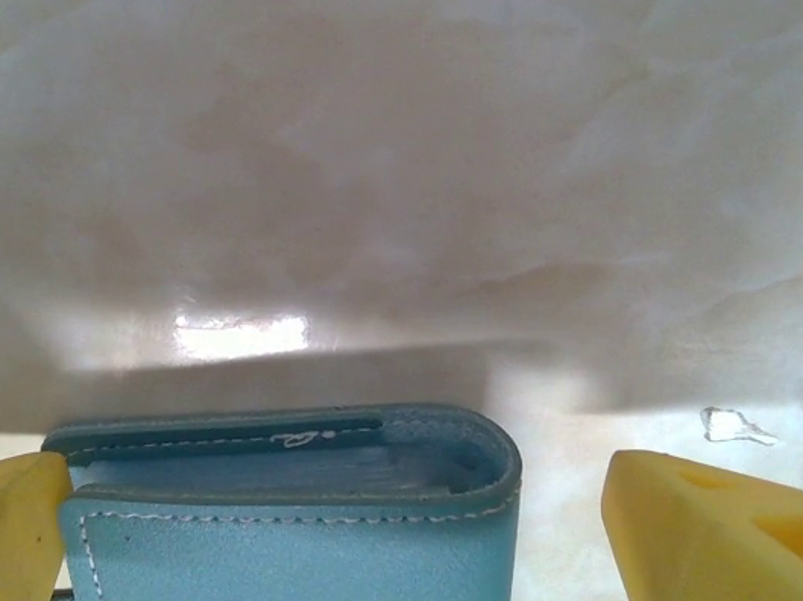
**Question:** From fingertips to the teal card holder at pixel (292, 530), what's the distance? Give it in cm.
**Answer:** 1.1 centimetres.

